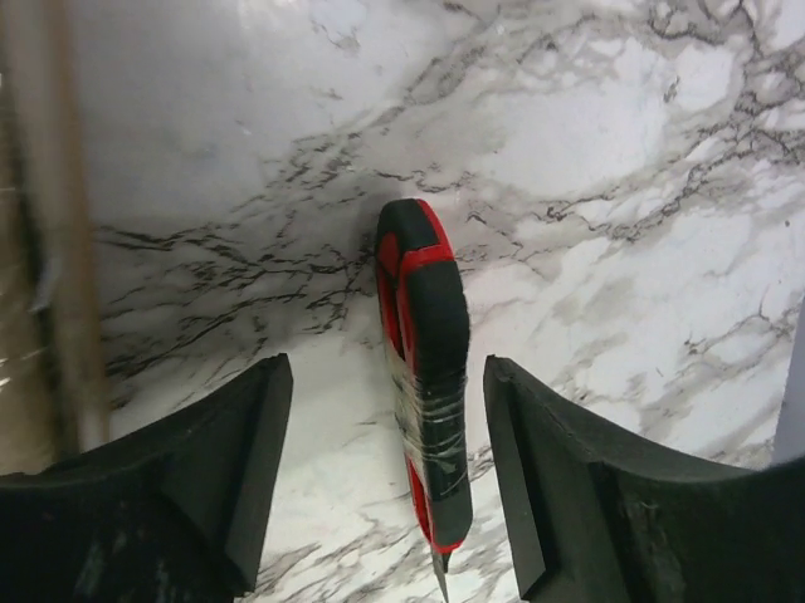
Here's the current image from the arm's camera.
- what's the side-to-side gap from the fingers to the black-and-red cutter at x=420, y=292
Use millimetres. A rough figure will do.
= right: 10
